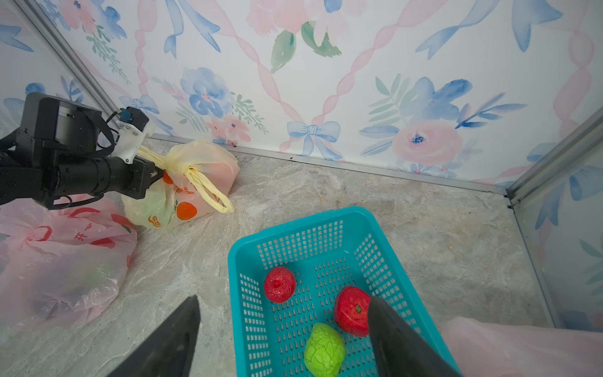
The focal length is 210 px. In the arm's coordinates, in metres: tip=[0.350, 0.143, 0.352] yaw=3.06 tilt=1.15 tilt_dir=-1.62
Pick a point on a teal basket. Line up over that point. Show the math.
Teal basket: pixel (294, 225)
Spot straight below the gripper: (304, 355)
Error right in the image: about -0.011 m
Error up in the image: about 0.177 m
Image right, in the arm's axes = (cos(yaw), sin(yaw)) = (cos(3.06), sin(3.06)) = (-0.997, 0.082)
Image up, in the arm's axes = (-sin(yaw), cos(yaw)) = (-0.082, -0.997)
Move = error right * image right + error up * image up = -0.011 * (-0.997, 0.082) + 0.177 * (-0.082, -0.997) = (-0.004, -0.177) m
New position = tip + move = (0.350, 0.143) + (-0.004, -0.177) = (0.346, -0.034) m
Distance to move = sqrt((-0.004)^2 + (-0.177)^2) = 0.177 m
Lined up before moving (within 0.02 m)? 0.177 >= 0.02, so no
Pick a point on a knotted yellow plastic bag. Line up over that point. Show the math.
Knotted yellow plastic bag: pixel (195, 170)
Spot straight below the gripper: (304, 355)
Error right in the image: about -0.225 m
Error up in the image: about 0.303 m
Image right, in the arm's axes = (cos(yaw), sin(yaw)) = (cos(3.06), sin(3.06)) = (-0.997, 0.082)
Image up, in the arm's axes = (-sin(yaw), cos(yaw)) = (-0.082, -0.997)
Move = error right * image right + error up * image up = -0.225 * (-0.997, 0.082) + 0.303 * (-0.082, -0.997) = (0.199, -0.321) m
New position = tip + move = (0.350, 0.143) + (0.199, -0.321) = (0.549, -0.178) m
Distance to move = sqrt(0.199^2 + (-0.321)^2) = 0.378 m
Lined up before moving (within 0.02 m)? 0.378 >= 0.02, so no
